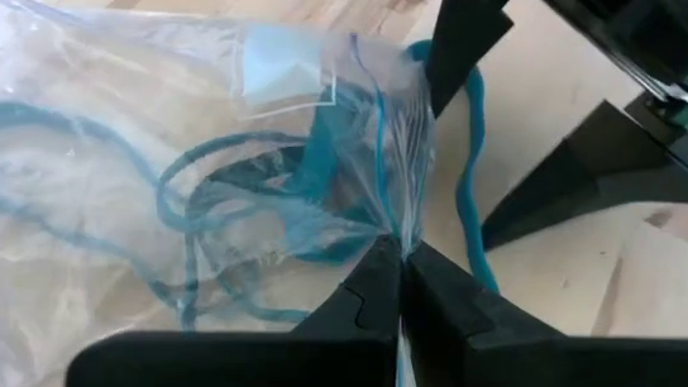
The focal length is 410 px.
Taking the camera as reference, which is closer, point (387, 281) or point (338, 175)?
point (387, 281)

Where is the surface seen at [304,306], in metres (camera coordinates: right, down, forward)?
(-0.016, 0.045, 0.162)

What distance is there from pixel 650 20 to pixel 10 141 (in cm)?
24.5

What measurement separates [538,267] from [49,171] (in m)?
0.213

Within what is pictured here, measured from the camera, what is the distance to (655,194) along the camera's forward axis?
12.7 centimetres

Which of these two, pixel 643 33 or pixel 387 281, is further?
pixel 643 33

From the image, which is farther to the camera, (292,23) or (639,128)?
(292,23)

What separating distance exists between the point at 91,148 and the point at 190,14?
0.287 ft

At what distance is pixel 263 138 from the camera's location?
186mm

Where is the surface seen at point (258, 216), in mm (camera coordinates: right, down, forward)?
(-36, 10, 172)

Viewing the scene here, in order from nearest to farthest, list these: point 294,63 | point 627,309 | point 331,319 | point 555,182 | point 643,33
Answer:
point 331,319 < point 643,33 < point 555,182 < point 627,309 < point 294,63

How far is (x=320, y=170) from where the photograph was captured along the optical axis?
0.587ft

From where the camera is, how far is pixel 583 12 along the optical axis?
0.389 feet

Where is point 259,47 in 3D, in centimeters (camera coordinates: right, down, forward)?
(-4.2, -7.3, 20.5)

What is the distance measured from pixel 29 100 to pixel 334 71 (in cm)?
14.3

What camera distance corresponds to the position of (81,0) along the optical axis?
218mm

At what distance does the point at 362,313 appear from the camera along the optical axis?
0.065 m

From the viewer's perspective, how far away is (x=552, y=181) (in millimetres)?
144

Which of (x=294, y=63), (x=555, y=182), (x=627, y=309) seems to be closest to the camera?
(x=555, y=182)

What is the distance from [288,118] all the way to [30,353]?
13.8 centimetres

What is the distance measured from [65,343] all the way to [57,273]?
0.090 ft

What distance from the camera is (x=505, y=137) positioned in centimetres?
19.1

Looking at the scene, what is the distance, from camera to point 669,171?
0.389 ft
